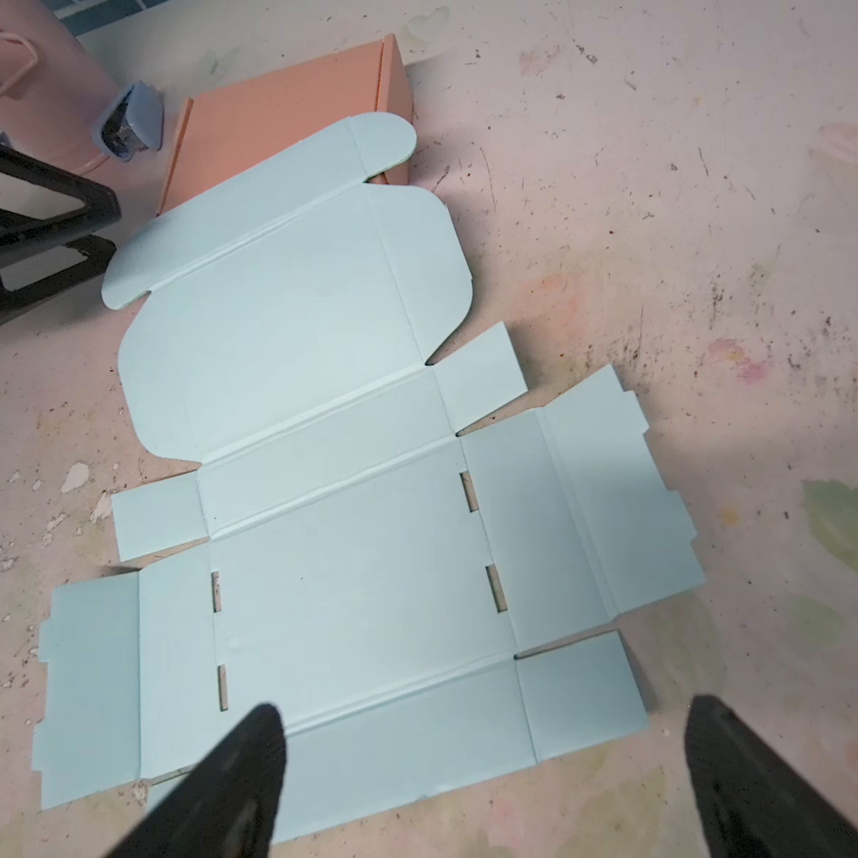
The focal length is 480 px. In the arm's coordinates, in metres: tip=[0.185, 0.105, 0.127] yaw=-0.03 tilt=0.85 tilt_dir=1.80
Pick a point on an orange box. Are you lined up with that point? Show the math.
Orange box: pixel (245, 120)
Going straight down, the gripper lands at: (554, 677)
Gap right in the image: about -0.172 m
Gap up in the image: about 0.305 m
Image right, in the arm's axes = (cos(yaw), sin(yaw)) = (cos(-0.03), sin(-0.03)) = (1.000, -0.030)
Image up, in the arm's axes = (-sin(yaw), cos(yaw)) = (0.030, 1.000)
Move = gap right * image right + gap up * image up = -0.172 * (1.000, -0.030) + 0.305 * (0.030, 1.000) = (-0.163, 0.310) m
Target = tip + move = (0.185, 0.105) + (-0.163, 0.310) = (0.022, 0.415) m
Distance to move = sqrt((-0.163)^2 + 0.310^2) = 0.350 m
Lined up (within 0.02 m)? 0.350 >= 0.02, so no
